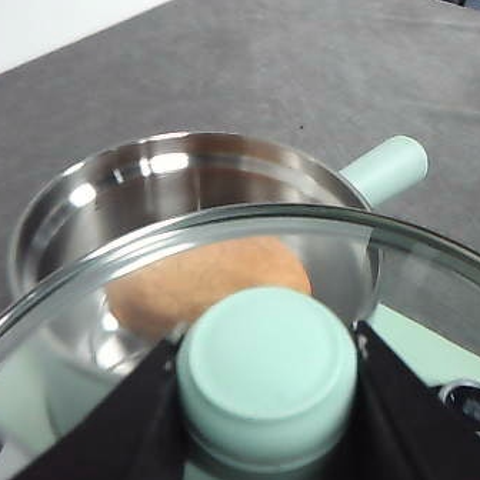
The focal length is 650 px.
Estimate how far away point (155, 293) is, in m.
0.18
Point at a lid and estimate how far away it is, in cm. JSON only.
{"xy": [477, 335], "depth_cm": 17.6}
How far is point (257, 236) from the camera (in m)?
0.19
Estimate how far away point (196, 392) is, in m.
0.10
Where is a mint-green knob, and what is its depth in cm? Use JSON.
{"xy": [267, 356], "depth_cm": 10.7}
